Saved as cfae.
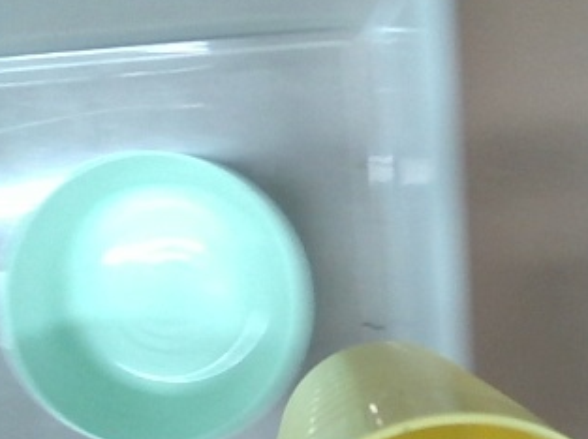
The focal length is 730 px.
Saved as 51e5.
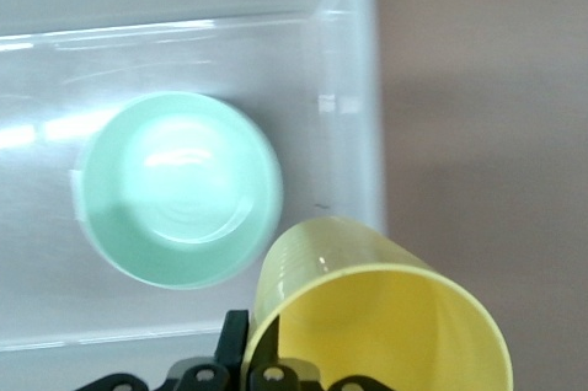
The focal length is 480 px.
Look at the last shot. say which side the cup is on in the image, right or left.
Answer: Left
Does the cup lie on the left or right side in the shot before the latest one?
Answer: Left
